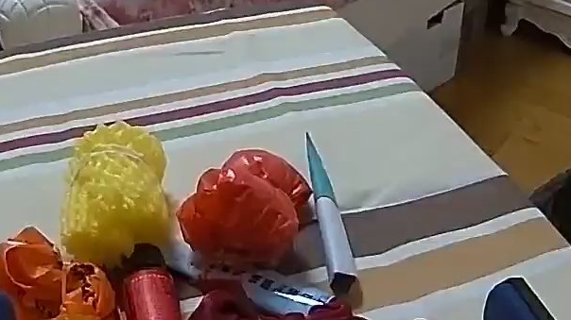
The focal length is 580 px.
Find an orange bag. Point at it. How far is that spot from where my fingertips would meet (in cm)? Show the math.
Where the fingertips would meet: at (247, 282), depth ≈ 13.1 cm
Orange bag: at (242, 219), depth ≈ 23.6 cm
Forward = object depth - fingertip depth = 23.6 - 13.1 = 10.5 cm
Right of the fingertips ≈ -0.2 cm
Down from the fingertips ≈ 0.1 cm
Distance = √(forward² + right² + down²) = √(10.5² + (-0.2)² + 0.1²) = 10.5 cm
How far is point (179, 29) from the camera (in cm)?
47.7
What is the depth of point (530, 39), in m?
1.831
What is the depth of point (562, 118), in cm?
144.1
